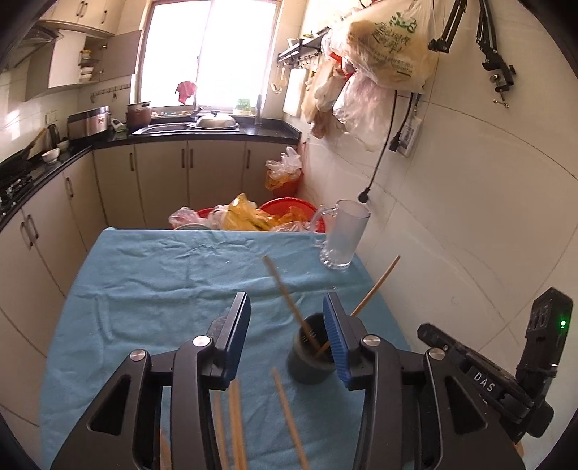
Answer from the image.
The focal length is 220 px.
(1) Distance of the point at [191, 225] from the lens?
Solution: The point at [191, 225] sits about 82.4 cm away.
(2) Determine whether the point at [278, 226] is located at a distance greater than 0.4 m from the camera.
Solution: Yes
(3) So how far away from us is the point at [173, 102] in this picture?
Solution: Looks like 145.2 cm.
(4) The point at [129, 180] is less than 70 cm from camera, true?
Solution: No
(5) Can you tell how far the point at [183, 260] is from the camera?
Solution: It's about 45.1 cm away.
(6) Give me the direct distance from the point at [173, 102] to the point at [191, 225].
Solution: I'd say 141.5 cm.
